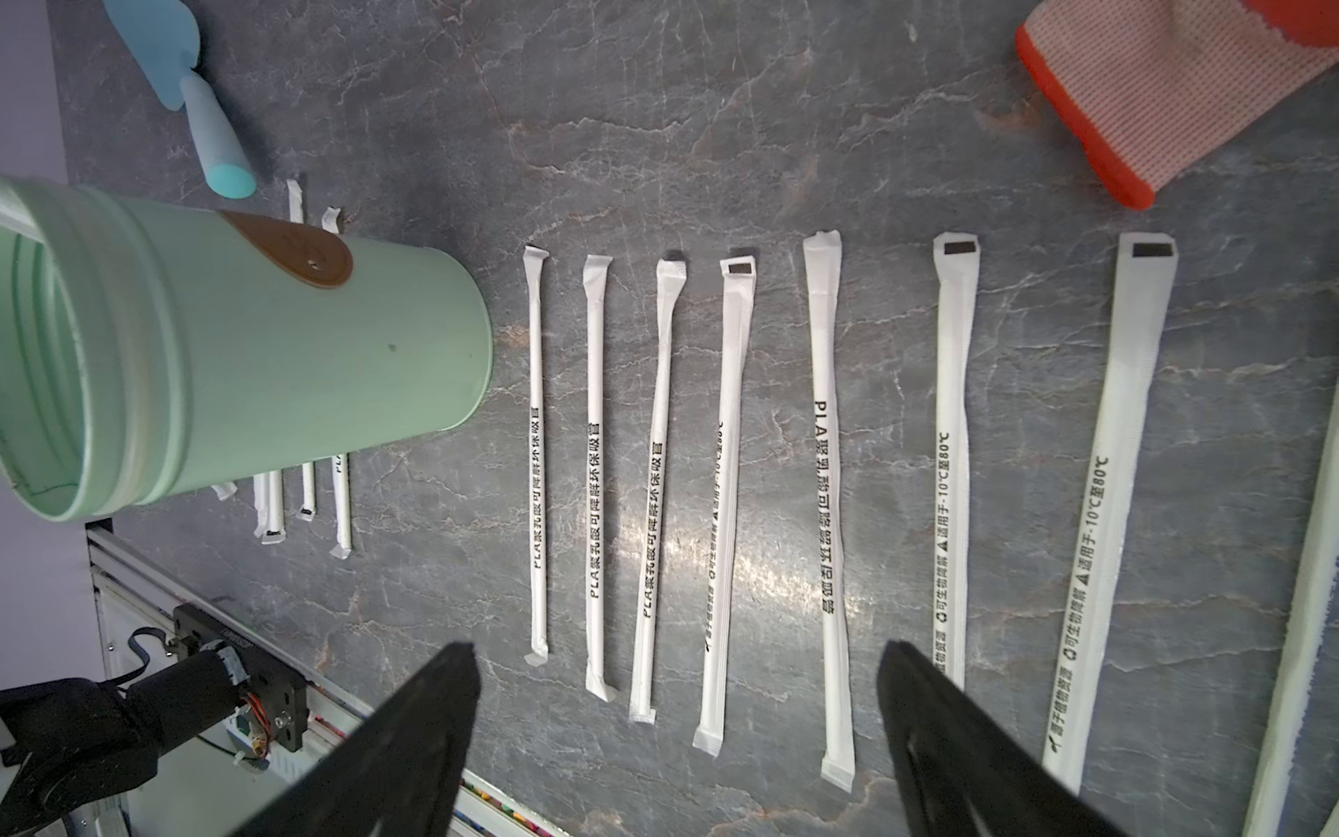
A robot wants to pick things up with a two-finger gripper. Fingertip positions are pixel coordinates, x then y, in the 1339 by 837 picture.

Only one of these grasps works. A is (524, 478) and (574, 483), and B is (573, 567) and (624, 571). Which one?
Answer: B

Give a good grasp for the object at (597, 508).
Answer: [[562, 517], [637, 540]]

